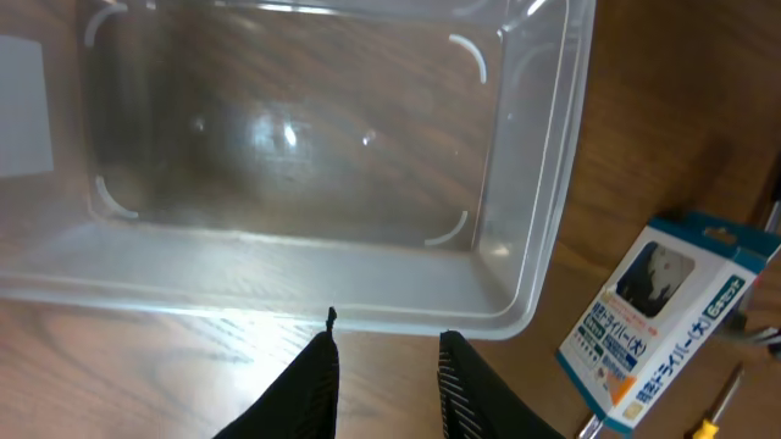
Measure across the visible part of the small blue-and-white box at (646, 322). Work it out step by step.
Physical size: about 15.0 cm
Endpoints: (585, 401), (725, 221)
Apparent size = sqrt((725 - 585)^2 + (401 - 221)^2) = 228 px
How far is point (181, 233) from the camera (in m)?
0.30
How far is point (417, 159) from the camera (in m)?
0.28
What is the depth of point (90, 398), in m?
0.33
